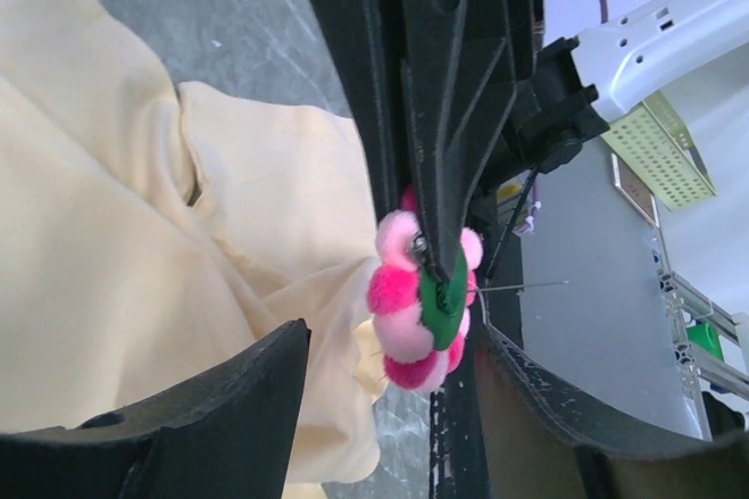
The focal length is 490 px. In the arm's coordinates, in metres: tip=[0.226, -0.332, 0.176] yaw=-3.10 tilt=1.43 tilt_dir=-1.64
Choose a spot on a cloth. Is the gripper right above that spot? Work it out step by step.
Cloth: at (108, 287)
Going straight down, the gripper lands at: (390, 333)
Offset right in the picture ~ -0.063 m
Offset up in the picture ~ 0.054 m
Picture right, in the arm's axes = (cos(yaw), sin(yaw)) = (cos(-3.10), sin(-3.10)) = (-0.999, -0.042)
Picture up, in the arm's axes = (-sin(yaw), cos(yaw)) = (0.042, -0.999)
Move = offset right * picture right + offset up * picture up = -0.063 * (-0.999, -0.042) + 0.054 * (0.042, -0.999) = (0.065, -0.051) m
Target = tip + move = (0.226, -0.332) + (0.065, -0.051) = (0.291, -0.383) m
Distance to move = sqrt(0.065**2 + (-0.051)**2) = 0.083 m
Lined up (within 0.02 m)? 0.083 >= 0.02, so no
